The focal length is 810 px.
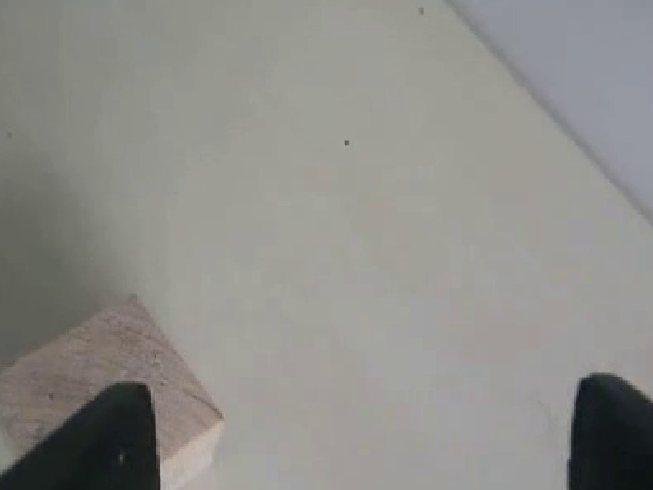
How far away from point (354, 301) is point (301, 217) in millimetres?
35

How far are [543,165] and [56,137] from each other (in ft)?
0.571

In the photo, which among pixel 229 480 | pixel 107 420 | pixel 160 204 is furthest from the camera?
pixel 160 204

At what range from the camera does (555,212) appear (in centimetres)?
29.3

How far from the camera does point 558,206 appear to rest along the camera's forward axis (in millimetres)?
295

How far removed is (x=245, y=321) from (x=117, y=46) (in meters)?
0.116

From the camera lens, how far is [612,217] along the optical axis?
0.297 metres

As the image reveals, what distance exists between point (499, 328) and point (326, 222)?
0.220 ft

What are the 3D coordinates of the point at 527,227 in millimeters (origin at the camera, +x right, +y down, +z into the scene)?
(72, -6, 288)

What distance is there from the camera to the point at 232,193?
10.75 inches

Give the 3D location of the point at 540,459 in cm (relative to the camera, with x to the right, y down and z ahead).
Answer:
(6.5, 6.5, 24.7)

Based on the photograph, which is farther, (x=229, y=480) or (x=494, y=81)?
(x=494, y=81)

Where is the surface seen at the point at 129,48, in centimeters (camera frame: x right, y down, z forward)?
(-7.1, -7.1, 29.5)

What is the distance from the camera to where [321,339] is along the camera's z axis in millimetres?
253

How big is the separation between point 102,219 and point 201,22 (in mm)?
93

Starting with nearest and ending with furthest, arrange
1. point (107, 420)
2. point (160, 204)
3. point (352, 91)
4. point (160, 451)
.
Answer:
point (107, 420) → point (160, 451) → point (160, 204) → point (352, 91)

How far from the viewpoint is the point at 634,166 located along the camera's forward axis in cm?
29.0

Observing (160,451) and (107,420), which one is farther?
(160,451)

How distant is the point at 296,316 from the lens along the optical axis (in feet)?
0.837

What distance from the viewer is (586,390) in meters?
0.111

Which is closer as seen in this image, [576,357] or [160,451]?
[160,451]

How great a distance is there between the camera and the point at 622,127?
0.286 metres

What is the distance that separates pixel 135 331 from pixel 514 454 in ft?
0.395
